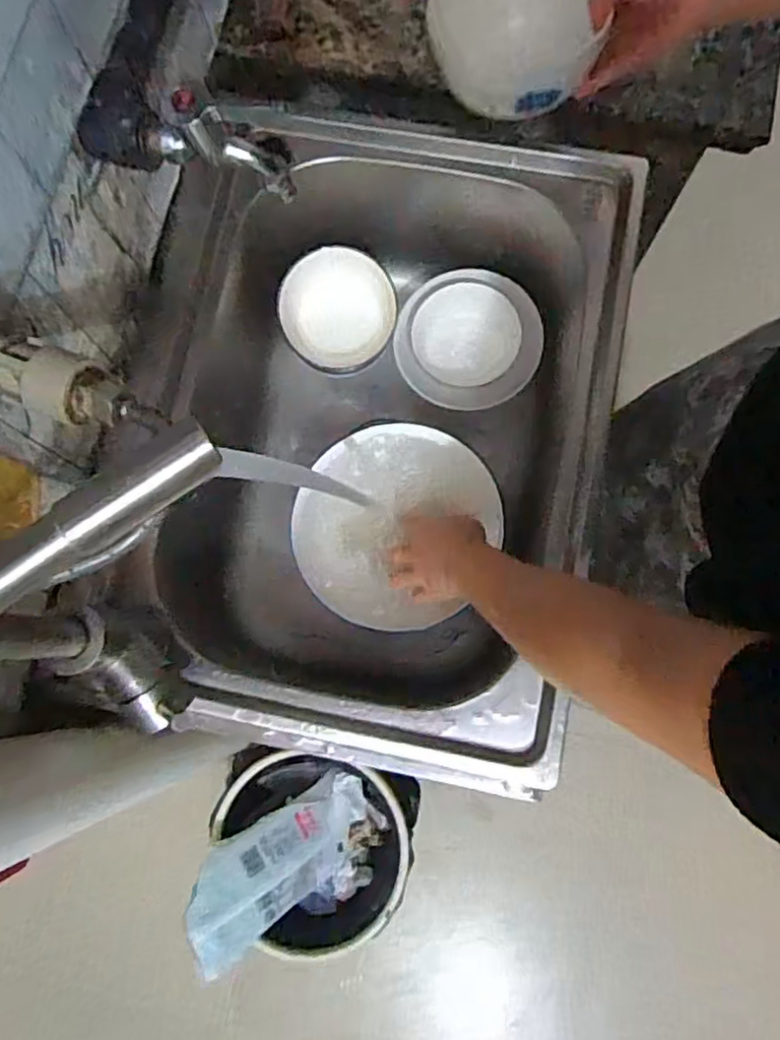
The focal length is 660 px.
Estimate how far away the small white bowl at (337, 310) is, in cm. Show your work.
Endpoints: (338, 246), (339, 373)
Physical span ≈ 12.9 cm
Span in the image = sqrt((339 - 338)^2 + (373 - 246)^2) = 127 px
Distance from the camera = focal length * physical span / span in the image = 660 * 12.9 / 127 = 67.0 cm
